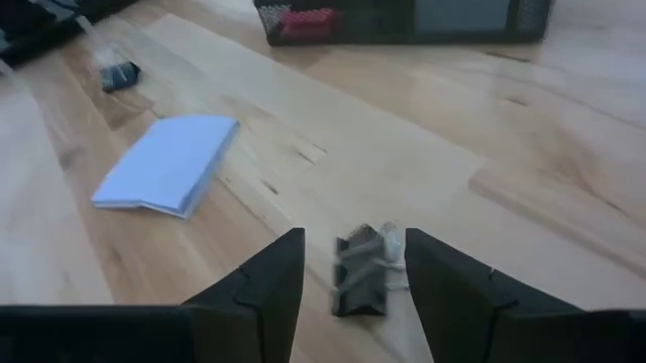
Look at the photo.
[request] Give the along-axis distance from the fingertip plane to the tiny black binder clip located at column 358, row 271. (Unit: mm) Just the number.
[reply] 12
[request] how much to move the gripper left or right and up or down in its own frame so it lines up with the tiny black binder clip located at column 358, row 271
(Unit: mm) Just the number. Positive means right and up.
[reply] (3, -21)
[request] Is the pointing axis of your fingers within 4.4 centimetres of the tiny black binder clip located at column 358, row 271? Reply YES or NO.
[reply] YES
